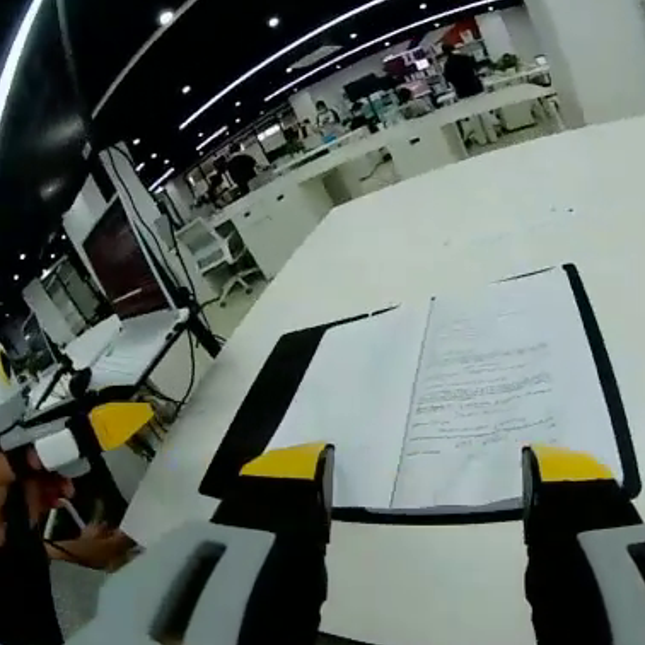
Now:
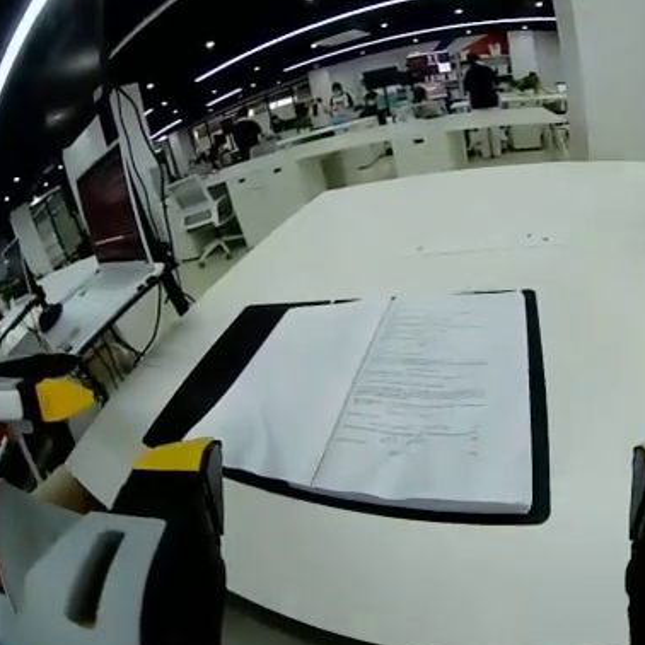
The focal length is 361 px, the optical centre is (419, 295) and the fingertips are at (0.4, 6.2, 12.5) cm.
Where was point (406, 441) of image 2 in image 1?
[482, 441]
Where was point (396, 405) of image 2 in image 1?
[463, 406]
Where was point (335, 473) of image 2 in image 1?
[414, 489]
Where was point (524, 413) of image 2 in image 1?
[596, 389]
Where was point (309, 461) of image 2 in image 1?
[384, 482]
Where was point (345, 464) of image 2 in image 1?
[423, 478]
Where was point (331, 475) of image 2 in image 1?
[410, 492]
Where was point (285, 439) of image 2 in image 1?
[354, 464]
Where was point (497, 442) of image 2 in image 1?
[575, 424]
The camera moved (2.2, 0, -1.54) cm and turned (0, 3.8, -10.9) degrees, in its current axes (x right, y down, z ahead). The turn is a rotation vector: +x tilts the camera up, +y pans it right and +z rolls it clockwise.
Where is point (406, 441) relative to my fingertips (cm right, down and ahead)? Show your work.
Same point in image 1: (482, 441)
Lens distortion: too large to triangulate
Depth by eye ≈ 30.2 cm
Right of the camera ≈ -1.2 cm
Down from the camera ≈ 12.9 cm
From the fingertips = (right, down, depth) - fingertips = (-1.2, 12.9, 30.2) - (0.4, 6.2, 12.5) = (-1.6, 6.7, 17.7) cm
Between the fingers? no
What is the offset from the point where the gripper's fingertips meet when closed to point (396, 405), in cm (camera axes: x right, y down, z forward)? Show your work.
Same point in image 1: (463, 406)
Lens distortion: too large to triangulate
Depth by eye ≈ 34.3 cm
Right of the camera ≈ -2.3 cm
Down from the camera ≈ 10.8 cm
From the fingertips = (right, down, depth) - fingertips = (-2.3, 10.8, 34.3) - (0.4, 6.2, 12.5) = (-2.7, 4.6, 21.8) cm
Between the fingers? no
